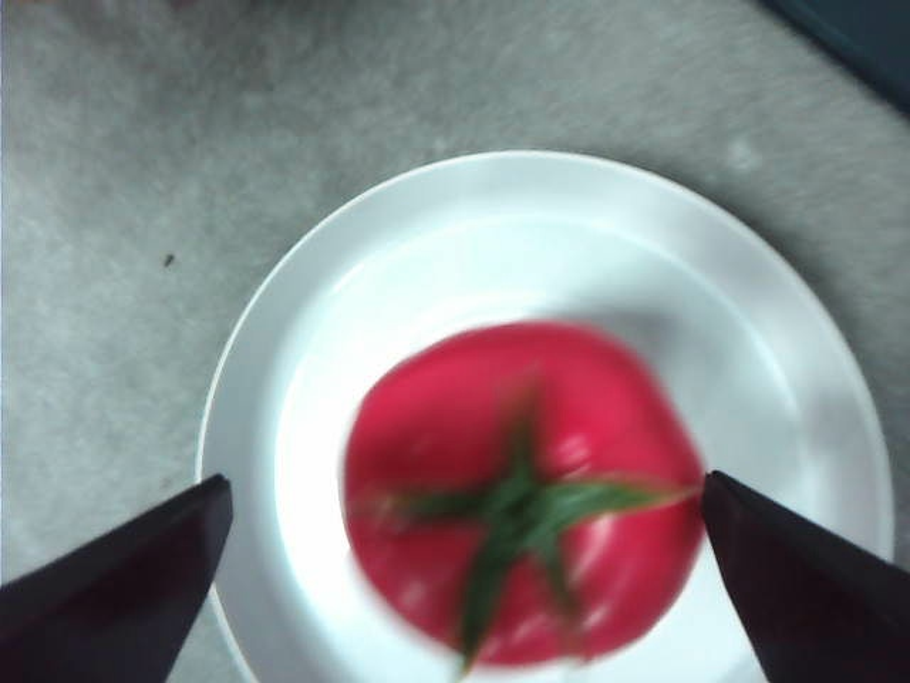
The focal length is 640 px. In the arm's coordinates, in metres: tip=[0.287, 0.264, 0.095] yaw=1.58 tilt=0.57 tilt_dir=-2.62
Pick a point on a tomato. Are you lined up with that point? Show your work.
Tomato: pixel (522, 490)
Going straight down, the gripper lands at: (475, 491)
Error right in the picture: about 0.009 m
Error up in the picture: about 0.001 m
Picture right, in the arm's axes = (cos(yaw), sin(yaw)) = (cos(1.58), sin(1.58)) = (-0.009, 1.000)
Picture up, in the arm's axes = (-sin(yaw), cos(yaw)) = (-1.000, -0.009)
Move = error right * picture right + error up * picture up = 0.009 * (-0.009, 1.000) + 0.001 * (-1.000, -0.009) = (-0.001, 0.009) m
Target = tip + move = (0.287, 0.264) + (-0.001, 0.009) = (0.286, 0.273) m
Distance to move = sqrt((-0.001)^2 + 0.009^2) = 0.009 m
Lined up (within 0.02 m)? 0.009 < 0.02, so yes
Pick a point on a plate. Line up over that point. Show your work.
Plate: pixel (356, 283)
Going straight down, the gripper lands at: (475, 491)
Error right in the picture: about -0.055 m
Error up in the picture: about 0.056 m
Picture right, in the arm's axes = (cos(yaw), sin(yaw)) = (cos(1.58), sin(1.58)) = (-0.009, 1.000)
Picture up, in the arm's axes = (-sin(yaw), cos(yaw)) = (-1.000, -0.009)
Move = error right * picture right + error up * picture up = -0.055 * (-0.009, 1.000) + 0.056 * (-1.000, -0.009) = (-0.056, -0.056) m
Target = tip + move = (0.287, 0.264) + (-0.056, -0.056) = (0.231, 0.208) m
Distance to move = sqrt((-0.056)^2 + (-0.056)^2) = 0.079 m
Lined up to begin with (within 0.02 m)? 0.079 >= 0.02, so no
